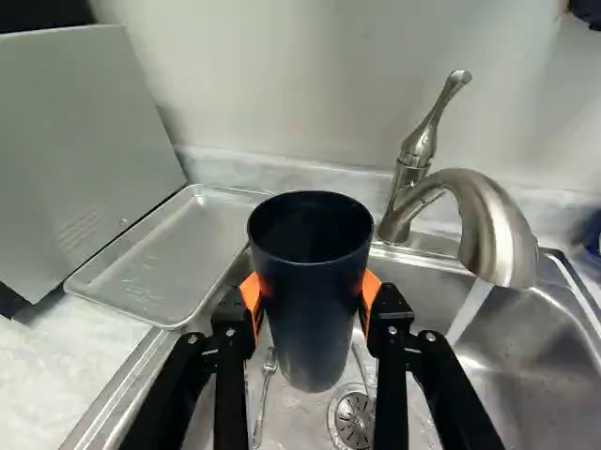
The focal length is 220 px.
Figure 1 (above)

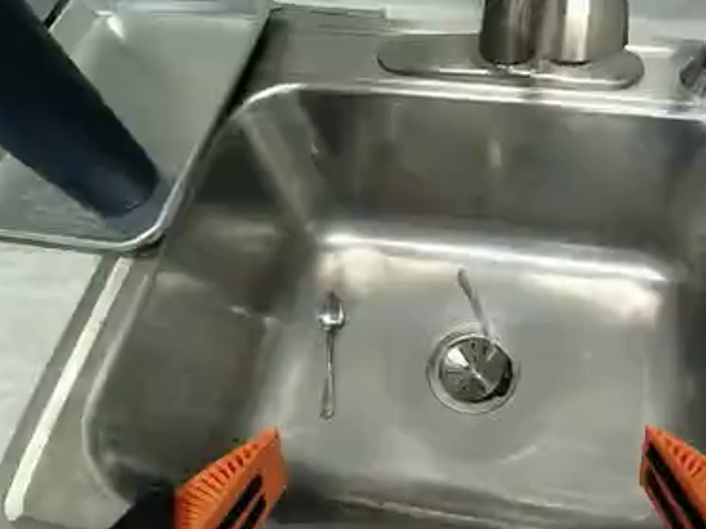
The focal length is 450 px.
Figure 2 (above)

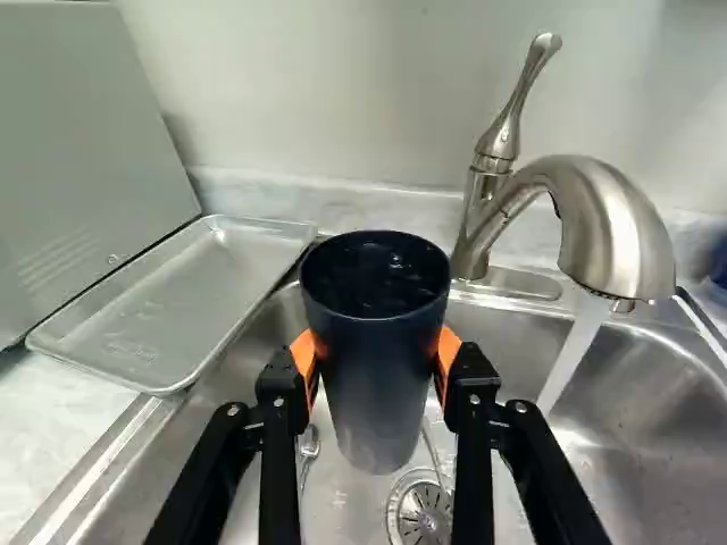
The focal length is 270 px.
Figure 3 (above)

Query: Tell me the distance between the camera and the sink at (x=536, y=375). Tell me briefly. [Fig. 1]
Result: Around 345 mm.
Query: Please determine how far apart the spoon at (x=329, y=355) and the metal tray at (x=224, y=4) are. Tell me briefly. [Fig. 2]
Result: Straight line: 400 mm.
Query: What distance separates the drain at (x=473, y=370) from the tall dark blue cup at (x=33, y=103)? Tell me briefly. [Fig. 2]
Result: Close to 452 mm.
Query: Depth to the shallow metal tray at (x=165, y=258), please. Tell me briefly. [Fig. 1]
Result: I'd say 411 mm.
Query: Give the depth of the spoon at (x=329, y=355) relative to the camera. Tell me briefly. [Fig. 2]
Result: The depth is 580 mm.
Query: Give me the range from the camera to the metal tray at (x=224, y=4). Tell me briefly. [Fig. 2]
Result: 574 mm from the camera.
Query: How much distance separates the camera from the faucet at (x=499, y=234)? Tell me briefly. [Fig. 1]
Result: Estimated at 164 mm.
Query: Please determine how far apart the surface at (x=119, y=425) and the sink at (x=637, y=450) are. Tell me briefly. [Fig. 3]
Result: They're about 598 mm apart.
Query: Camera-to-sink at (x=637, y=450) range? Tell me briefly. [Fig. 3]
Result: Around 347 mm.
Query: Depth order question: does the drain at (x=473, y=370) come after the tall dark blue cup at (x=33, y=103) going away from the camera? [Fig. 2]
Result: yep
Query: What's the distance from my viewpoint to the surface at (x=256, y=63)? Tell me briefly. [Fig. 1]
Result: It's 396 mm away.
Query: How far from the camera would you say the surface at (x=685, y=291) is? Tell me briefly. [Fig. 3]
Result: About 380 mm from the camera.
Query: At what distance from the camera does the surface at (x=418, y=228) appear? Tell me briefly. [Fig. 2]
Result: Approximately 609 mm.
